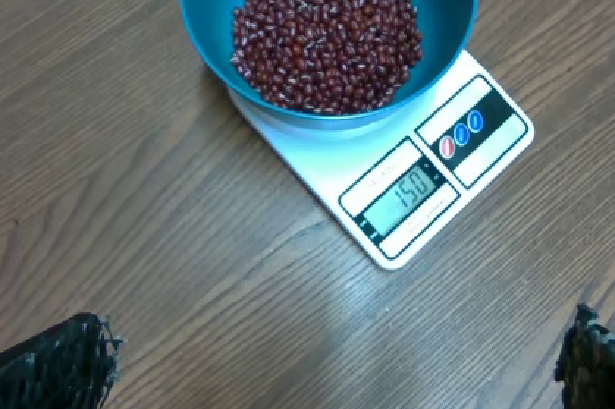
How far would the fingers have to move in a straight line to touch the white scale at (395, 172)? Reply in plain English.
The fingertips are 0.235 meters from the white scale.
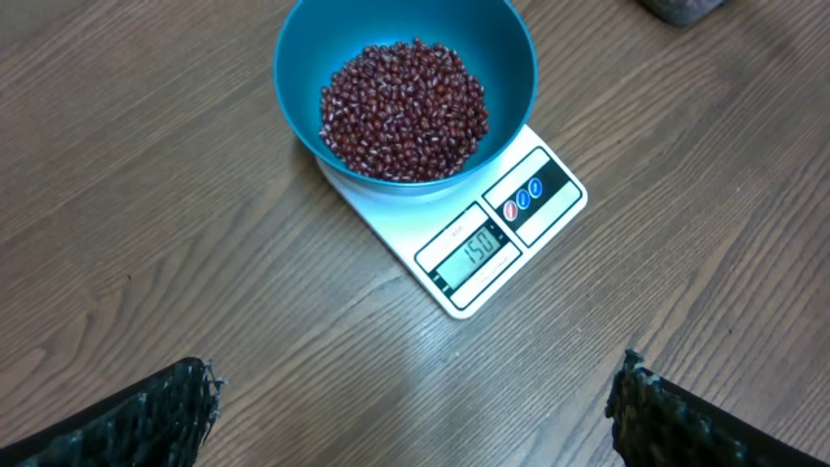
How far would the fingers have to move in a straight line to touch the blue bowl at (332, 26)? Reply in plain English.
The fingertips are 0.285 meters from the blue bowl.
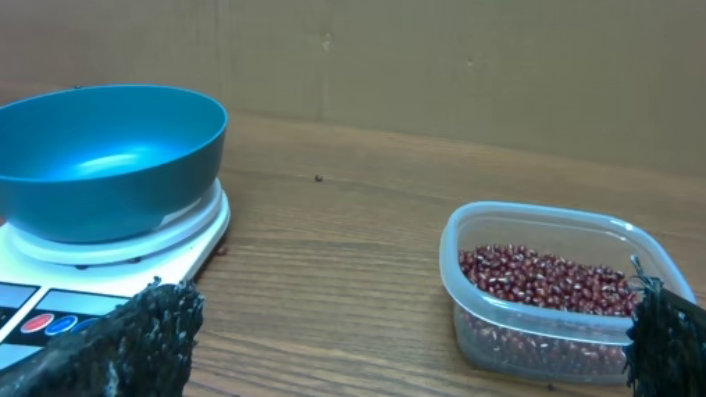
How far would the fingers have to move in a straight line to touch the blue bowl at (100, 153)? Reply in plain English.
The fingertips are 0.410 meters from the blue bowl.
